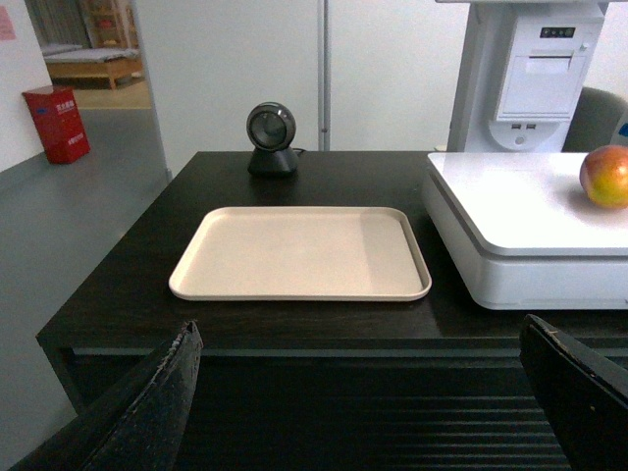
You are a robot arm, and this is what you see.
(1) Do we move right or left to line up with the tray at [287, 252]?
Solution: left
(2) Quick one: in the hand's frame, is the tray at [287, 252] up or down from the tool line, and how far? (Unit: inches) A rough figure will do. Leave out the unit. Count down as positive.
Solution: 8
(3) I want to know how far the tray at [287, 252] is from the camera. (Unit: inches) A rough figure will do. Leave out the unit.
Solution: 21
